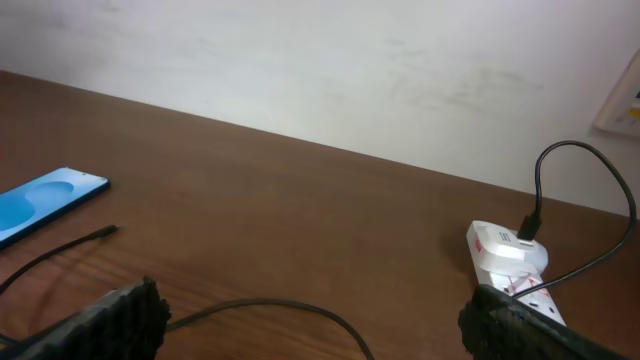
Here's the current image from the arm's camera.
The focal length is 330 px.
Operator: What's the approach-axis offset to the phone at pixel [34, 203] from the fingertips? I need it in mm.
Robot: 232 millimeters
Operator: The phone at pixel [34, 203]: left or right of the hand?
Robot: left
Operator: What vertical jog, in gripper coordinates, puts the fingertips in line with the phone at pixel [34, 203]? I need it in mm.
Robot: down: 98 millimeters
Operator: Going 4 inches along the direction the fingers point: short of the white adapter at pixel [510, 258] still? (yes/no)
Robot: yes
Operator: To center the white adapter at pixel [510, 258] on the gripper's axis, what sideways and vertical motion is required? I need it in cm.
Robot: right: 19.7 centimeters, then down: 14.0 centimeters
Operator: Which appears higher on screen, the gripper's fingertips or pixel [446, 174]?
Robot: pixel [446, 174]
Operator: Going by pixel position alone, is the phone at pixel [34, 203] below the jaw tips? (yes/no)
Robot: no
